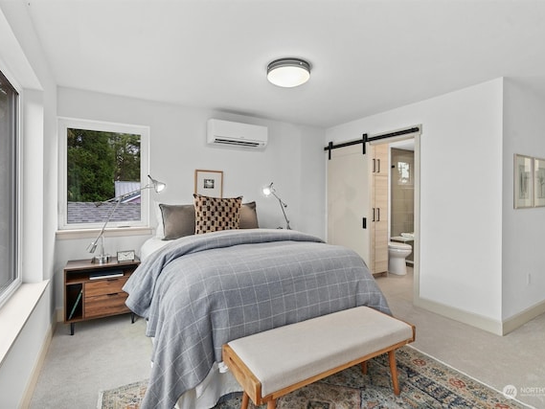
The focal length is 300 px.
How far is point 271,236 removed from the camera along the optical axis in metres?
2.50

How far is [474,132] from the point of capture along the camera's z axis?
2920 millimetres

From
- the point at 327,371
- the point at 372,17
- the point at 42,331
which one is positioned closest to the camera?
the point at 327,371

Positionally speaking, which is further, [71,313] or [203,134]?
[203,134]

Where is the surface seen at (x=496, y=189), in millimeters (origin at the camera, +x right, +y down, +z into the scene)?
(2018, -138, 2765)

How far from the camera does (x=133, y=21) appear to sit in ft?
6.23

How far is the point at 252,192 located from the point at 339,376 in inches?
99.5

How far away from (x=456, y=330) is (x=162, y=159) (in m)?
3.45

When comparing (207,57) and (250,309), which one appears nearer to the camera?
(250,309)

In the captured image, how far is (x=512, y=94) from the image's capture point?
111 inches

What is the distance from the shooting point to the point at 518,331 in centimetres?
280

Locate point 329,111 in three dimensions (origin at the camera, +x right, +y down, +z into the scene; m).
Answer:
(0.71, -1.17, 3.82)

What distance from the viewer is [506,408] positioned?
1.75 m

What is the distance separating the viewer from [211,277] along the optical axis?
1.73 m

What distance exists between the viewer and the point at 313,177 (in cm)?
464

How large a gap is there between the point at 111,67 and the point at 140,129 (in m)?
0.93

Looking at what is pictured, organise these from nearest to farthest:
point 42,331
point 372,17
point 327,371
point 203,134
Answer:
point 327,371 < point 372,17 < point 42,331 < point 203,134

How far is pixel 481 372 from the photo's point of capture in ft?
6.95

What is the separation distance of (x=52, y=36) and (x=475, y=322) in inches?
166

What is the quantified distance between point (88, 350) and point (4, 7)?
229 cm

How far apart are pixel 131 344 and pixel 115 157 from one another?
1.94m

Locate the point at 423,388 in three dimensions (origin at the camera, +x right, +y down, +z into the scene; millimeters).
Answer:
(950, 1156, 1920)

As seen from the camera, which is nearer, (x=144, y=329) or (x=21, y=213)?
(x=21, y=213)
